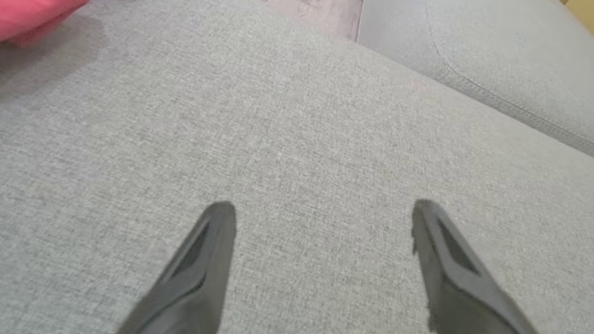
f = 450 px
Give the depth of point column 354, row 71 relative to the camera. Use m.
0.329 meters

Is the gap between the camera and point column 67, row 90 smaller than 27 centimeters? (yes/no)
yes

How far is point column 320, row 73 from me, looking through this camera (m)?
0.303 meters

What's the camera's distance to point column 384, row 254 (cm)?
19.8 centimeters

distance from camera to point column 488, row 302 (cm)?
7.4 centimeters

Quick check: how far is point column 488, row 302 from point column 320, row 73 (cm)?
24.5 centimeters

